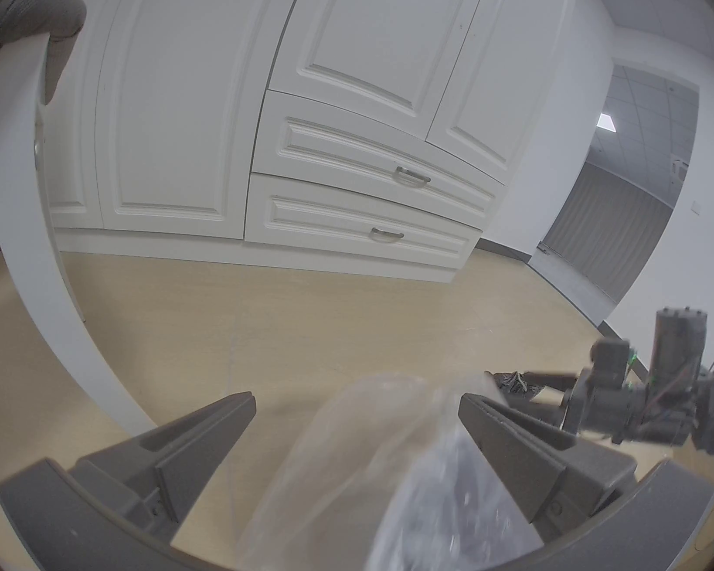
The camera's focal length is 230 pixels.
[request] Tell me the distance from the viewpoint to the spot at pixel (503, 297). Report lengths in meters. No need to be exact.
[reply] 1.02 meters
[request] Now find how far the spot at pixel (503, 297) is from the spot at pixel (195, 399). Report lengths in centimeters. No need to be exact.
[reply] 125 centimeters
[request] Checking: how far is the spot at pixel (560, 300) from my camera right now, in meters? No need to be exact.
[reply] 1.44 meters
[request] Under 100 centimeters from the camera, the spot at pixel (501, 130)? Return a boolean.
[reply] true
